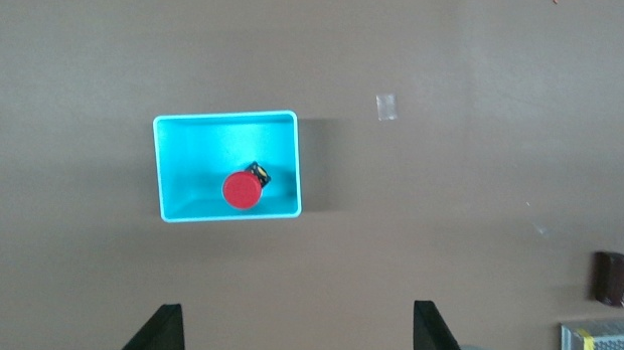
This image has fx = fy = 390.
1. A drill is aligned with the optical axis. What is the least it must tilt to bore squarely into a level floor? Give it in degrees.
8
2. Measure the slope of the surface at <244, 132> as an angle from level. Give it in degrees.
1
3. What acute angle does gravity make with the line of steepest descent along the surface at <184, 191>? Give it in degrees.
7
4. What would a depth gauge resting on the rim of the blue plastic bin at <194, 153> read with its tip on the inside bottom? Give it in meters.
0.069
